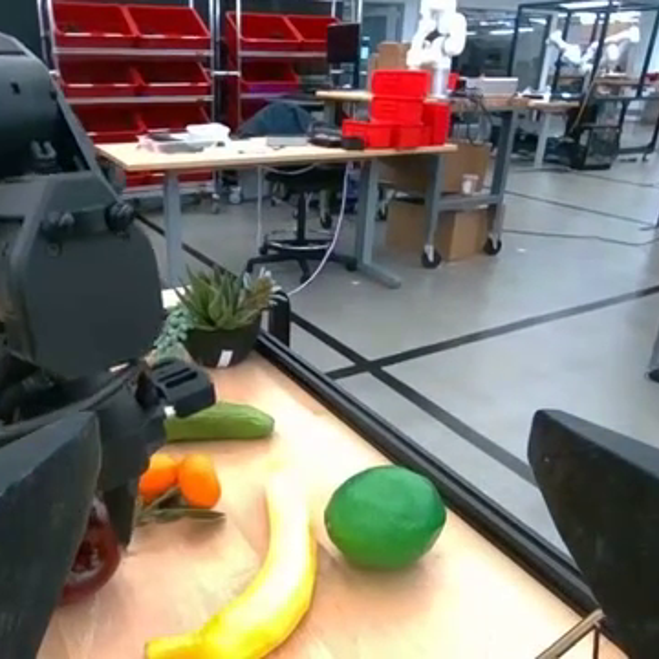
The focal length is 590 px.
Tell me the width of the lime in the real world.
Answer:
7.8 cm
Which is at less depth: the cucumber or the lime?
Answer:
Going with the lime.
